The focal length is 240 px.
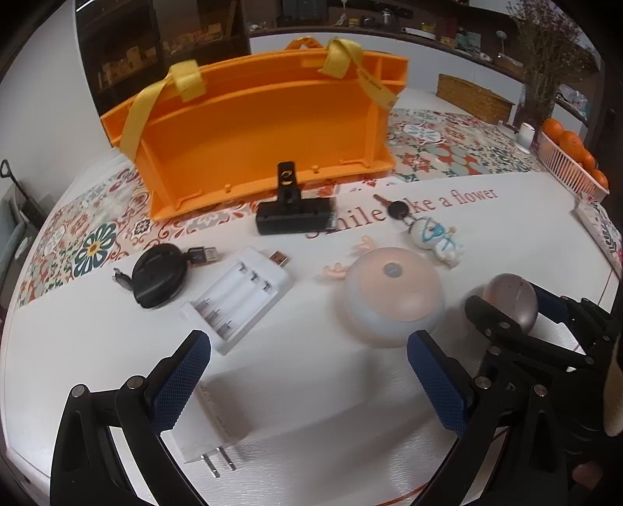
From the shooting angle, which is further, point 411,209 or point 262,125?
point 411,209

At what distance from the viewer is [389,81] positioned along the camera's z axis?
16.6cm

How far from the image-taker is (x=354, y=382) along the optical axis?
136mm

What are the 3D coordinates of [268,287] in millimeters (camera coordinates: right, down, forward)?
(-30, 16, 174)

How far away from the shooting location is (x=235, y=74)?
0.450 ft

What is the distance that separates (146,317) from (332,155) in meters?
0.241

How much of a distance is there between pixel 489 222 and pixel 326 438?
266 millimetres

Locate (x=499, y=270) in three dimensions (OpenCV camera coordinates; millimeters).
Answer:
(183, 5, 176)

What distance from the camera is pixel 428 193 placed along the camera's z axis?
24.3 centimetres

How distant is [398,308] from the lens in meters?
0.132

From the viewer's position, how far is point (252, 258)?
17.8 centimetres

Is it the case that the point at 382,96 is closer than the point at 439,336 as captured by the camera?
No

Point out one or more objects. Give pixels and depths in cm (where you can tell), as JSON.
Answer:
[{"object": "white plug adapter", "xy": [206, 424], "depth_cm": 10.3}, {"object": "masked figurine keyring", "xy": [436, 239]}]

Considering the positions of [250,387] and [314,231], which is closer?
[250,387]

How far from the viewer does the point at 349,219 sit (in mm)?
221

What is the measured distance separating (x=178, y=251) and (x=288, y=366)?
0.129 meters

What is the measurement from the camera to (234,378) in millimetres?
140

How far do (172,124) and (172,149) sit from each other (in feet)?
0.089
